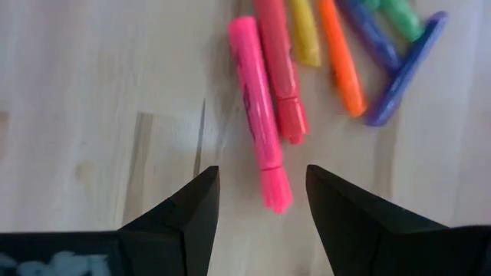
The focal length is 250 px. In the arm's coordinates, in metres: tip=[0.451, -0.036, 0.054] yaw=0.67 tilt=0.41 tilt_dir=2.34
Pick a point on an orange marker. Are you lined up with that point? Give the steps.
Orange marker: pixel (350, 88)
Spot straight below the gripper: (264, 169)
Error right in the image ≈ 0.055 m
Error up in the image ≈ 0.051 m
Image right, in the arm's axes = (cos(yaw), sin(yaw)) = (cos(0.67), sin(0.67)) = (0.784, 0.621)
Image up, in the arm's axes = (-sin(yaw), cos(yaw)) = (-0.621, 0.784)
Move = error right × image right + error up × image up = 0.055 × (0.784, 0.621) + 0.051 × (-0.621, 0.784) = (0.011, 0.074) m
Target = tip + move = (0.451, -0.036) + (0.011, 0.074) = (0.462, 0.038) m
Distance to move = √(0.011² + 0.074²) = 0.075 m
Lined up (within 0.02 m)? 0.075 ≥ 0.02, so no
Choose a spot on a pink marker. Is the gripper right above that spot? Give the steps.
Pink marker: pixel (242, 27)
Spot straight below the gripper: (264, 169)
Error right in the image ≈ -0.014 m
Error up in the image ≈ 0.086 m
Image right, in the arm's axes = (cos(yaw), sin(yaw)) = (cos(0.67), sin(0.67)) = (0.784, 0.621)
Image up, in the arm's axes = (-sin(yaw), cos(yaw)) = (-0.621, 0.784)
Move = error right × image right + error up × image up = -0.014 × (0.784, 0.621) + 0.086 × (-0.621, 0.784) = (-0.064, 0.059) m
Target = tip + move = (0.451, -0.036) + (-0.064, 0.059) = (0.387, 0.023) m
Distance to move = √((-0.064)² + 0.059²) = 0.087 m
Lined up (within 0.02 m)? 0.087 ≥ 0.02, so no
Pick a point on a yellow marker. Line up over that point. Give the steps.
Yellow marker: pixel (305, 39)
Spot straight below the gripper: (264, 169)
Error right in the image ≈ 0.027 m
Error up in the image ≈ 0.083 m
Image right, in the arm's axes = (cos(yaw), sin(yaw)) = (cos(0.67), sin(0.67)) = (0.784, 0.621)
Image up, in the arm's axes = (-sin(yaw), cos(yaw)) = (-0.621, 0.784)
Move = error right × image right + error up × image up = 0.027 × (0.784, 0.621) + 0.083 × (-0.621, 0.784) = (-0.030, 0.082) m
Target = tip + move = (0.451, -0.036) + (-0.030, 0.082) = (0.421, 0.046) m
Distance to move = √((-0.030)² + 0.082²) = 0.087 m
Lined up before the move (within 0.02 m)? 0.087 ≥ 0.02, so no
